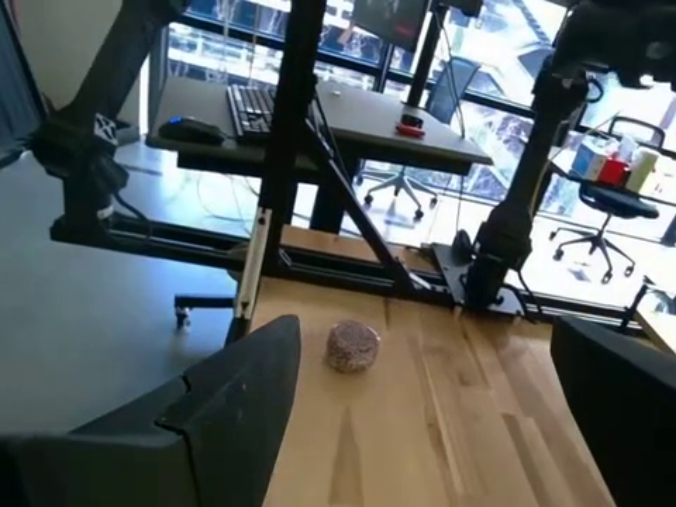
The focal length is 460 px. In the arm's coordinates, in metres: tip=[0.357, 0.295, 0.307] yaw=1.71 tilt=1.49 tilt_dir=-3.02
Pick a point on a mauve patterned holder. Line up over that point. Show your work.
Mauve patterned holder: pixel (352, 340)
Going straight down, the gripper lands: below the image
Offset right in the image ≈ -0.002 m
Offset up in the image ≈ 0.358 m
Image right, in the arm's axes = (cos(yaw), sin(yaw)) = (cos(1.71), sin(1.71)) = (-0.139, 0.990)
Image up, in the arm's axes = (-sin(yaw), cos(yaw)) = (-0.990, -0.139)
Move = offset right × image right + offset up × image up = -0.002 × (-0.139, 0.990) + 0.358 × (-0.990, -0.139) = (-0.354, -0.052) m
Target = tip + move = (0.357, 0.295) + (-0.354, -0.052) = (0.003, 0.243) m
Distance to move = √((-0.354)² + (-0.052)²) = 0.358 m
Already lined up (within 0.02 m)? 0.358 ≥ 0.02, so no
